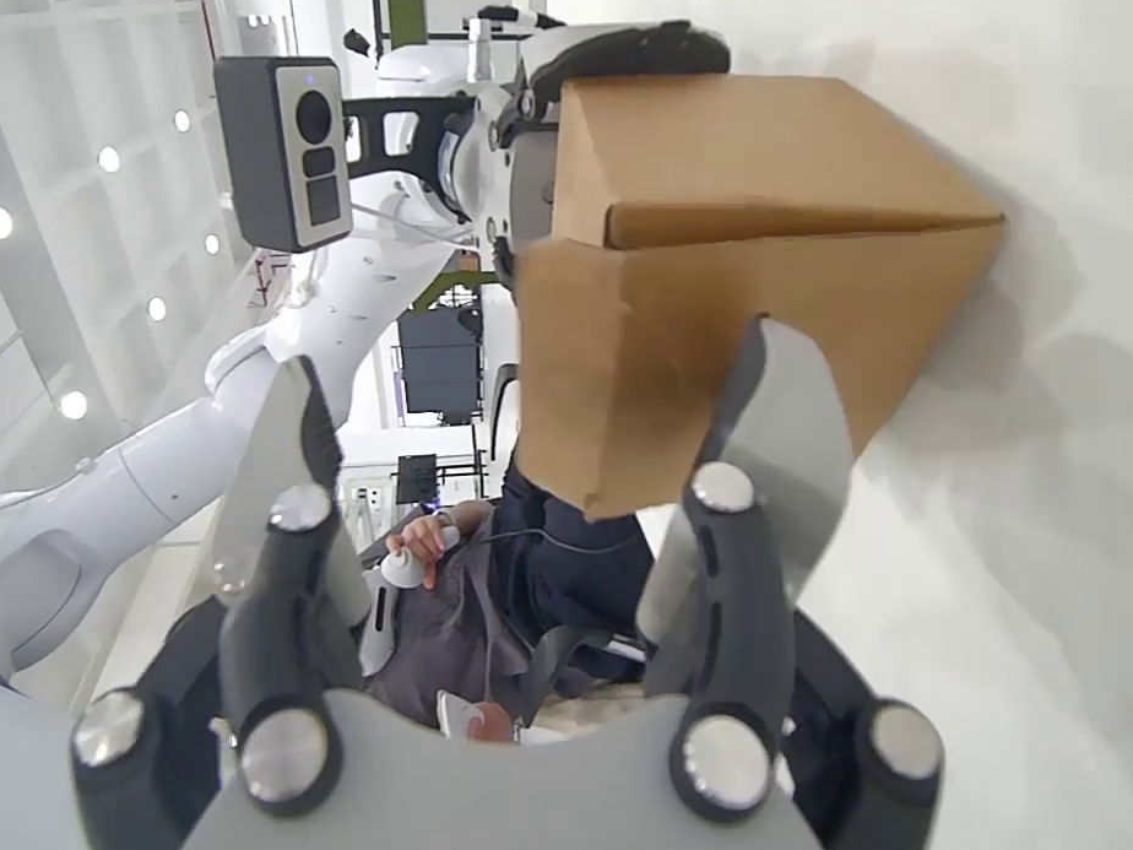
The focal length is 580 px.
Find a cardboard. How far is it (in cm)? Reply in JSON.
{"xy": [709, 204], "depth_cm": 11.0}
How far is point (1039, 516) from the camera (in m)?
0.12
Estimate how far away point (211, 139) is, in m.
6.58
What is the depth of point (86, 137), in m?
4.84
